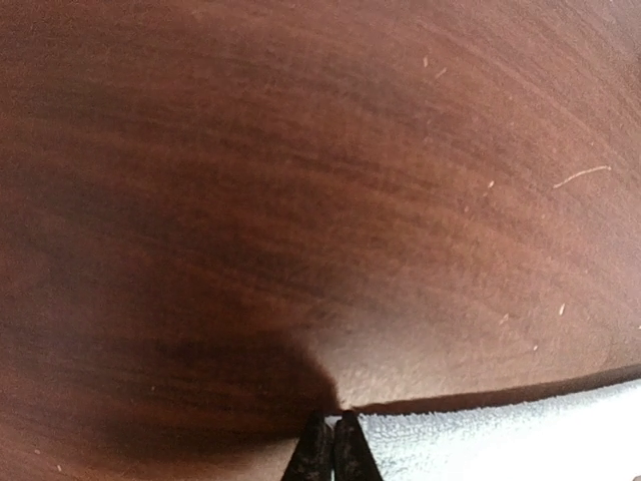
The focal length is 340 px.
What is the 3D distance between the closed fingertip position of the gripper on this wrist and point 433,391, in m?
0.04

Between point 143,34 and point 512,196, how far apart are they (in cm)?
12.5

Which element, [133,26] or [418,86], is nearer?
[133,26]

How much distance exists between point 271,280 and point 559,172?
0.385 ft

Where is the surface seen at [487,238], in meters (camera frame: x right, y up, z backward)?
(0.053, 0.004, -0.104)

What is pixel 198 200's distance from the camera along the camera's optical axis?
0.08m

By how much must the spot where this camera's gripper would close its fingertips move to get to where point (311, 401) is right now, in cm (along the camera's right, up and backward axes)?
(-0.6, 0.8, 0.0)

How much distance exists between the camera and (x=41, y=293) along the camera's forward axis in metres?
0.07

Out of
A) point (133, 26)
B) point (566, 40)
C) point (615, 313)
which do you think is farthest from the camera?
point (615, 313)

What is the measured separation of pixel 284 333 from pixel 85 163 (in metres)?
0.07

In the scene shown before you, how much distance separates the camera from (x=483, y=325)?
0.11 m

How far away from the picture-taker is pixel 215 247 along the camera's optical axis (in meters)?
0.08

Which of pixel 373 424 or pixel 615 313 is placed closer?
pixel 373 424

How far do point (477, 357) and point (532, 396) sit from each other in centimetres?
5.1

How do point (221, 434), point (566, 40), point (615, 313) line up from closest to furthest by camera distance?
point (221, 434) < point (566, 40) < point (615, 313)

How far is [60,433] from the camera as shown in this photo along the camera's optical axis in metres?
0.07

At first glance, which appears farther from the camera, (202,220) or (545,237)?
(545,237)

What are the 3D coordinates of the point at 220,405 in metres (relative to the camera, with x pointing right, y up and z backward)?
(-0.031, -0.044, -0.086)

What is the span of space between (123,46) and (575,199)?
6.69 inches

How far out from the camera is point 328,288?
90 mm

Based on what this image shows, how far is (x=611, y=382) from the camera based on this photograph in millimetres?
154

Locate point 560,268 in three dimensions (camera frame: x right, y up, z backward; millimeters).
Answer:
(97, -7, -118)

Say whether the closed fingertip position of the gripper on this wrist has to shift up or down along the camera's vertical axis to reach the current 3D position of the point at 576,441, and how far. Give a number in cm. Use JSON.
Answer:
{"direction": "down", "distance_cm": 7.4}

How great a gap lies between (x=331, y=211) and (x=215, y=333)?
4.4cm

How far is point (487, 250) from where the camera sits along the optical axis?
0.343ft

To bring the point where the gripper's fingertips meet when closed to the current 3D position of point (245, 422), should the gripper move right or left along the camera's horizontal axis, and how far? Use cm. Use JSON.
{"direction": "left", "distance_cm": 2.6}

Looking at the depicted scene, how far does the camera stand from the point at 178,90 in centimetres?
7.2
